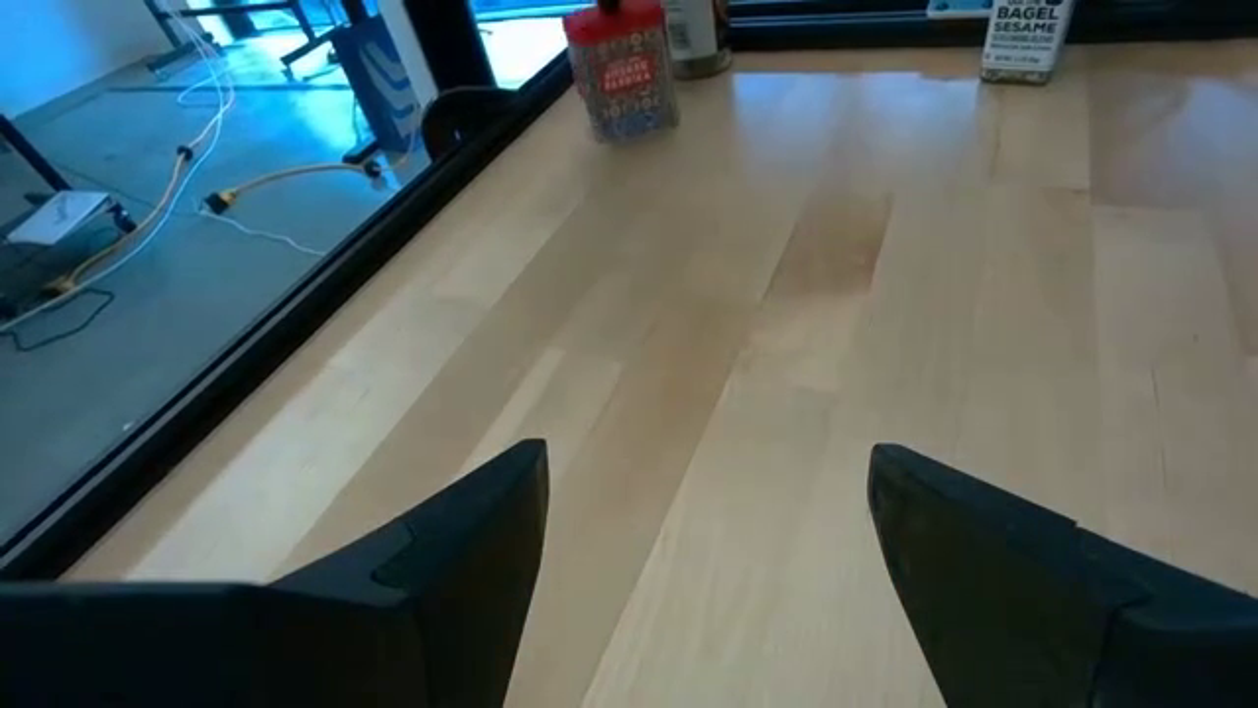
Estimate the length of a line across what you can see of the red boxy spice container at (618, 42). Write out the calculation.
True size ~ 6.5 cm
Edges: (575, 78), (668, 60)
Apparent size = sqrt((668 - 575)**2 + (78 - 60)**2) = 95 px
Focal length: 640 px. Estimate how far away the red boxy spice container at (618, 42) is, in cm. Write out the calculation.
Depth = focal length * true size / apparent size = 640 * 6.5 / 95 = 43.8 cm
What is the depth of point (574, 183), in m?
0.433
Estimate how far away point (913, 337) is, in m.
0.281
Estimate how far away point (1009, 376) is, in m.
0.257
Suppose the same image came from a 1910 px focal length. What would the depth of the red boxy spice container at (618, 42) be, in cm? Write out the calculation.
Depth = focal length * true size / apparent size = 1910 * 6.5 / 95 = 130.7 cm
